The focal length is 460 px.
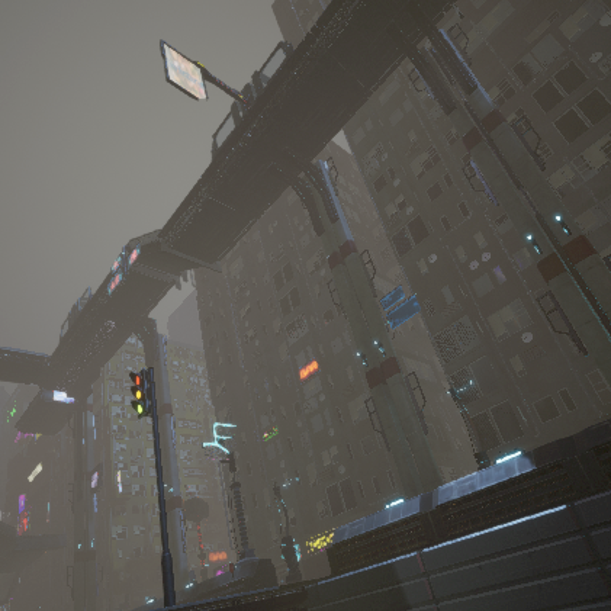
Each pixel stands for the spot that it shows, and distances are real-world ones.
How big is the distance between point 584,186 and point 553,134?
15.5ft

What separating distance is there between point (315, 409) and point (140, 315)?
2242cm

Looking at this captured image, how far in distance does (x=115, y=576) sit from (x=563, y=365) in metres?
60.7

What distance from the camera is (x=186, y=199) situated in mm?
35453

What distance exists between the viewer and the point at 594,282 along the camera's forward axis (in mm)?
19701

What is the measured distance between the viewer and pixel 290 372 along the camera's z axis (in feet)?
139

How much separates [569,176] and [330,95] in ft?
50.2

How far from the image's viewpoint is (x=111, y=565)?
2290 inches

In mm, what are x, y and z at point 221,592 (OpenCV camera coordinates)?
(-4931, 16856, 25152)

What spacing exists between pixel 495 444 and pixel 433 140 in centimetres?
2355

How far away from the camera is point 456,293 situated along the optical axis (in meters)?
30.4

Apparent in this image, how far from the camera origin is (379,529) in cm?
1913

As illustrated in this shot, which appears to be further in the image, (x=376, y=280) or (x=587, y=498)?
(x=376, y=280)

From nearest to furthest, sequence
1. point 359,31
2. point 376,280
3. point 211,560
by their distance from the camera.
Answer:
point 359,31, point 376,280, point 211,560

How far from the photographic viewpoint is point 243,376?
47.5 m

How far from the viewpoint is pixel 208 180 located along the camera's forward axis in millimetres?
34508

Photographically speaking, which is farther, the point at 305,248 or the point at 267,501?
the point at 305,248

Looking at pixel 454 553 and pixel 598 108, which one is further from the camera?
pixel 598 108

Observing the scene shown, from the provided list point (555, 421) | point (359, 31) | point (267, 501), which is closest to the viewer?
point (555, 421)

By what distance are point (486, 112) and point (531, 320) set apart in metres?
11.8

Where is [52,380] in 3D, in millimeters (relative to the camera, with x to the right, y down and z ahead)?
(-29813, 9132, 53966)

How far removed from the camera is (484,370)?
27.7 m

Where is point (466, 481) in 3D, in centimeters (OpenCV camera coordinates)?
(637, 698, 1760)
